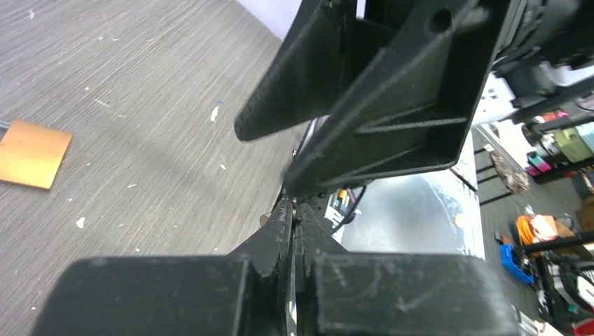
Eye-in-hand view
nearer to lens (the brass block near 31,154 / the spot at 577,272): brass block near 31,154
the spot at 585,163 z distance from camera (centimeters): 355
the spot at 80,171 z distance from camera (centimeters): 33
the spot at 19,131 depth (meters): 0.30
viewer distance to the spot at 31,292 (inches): 11
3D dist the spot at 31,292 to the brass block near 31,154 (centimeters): 13
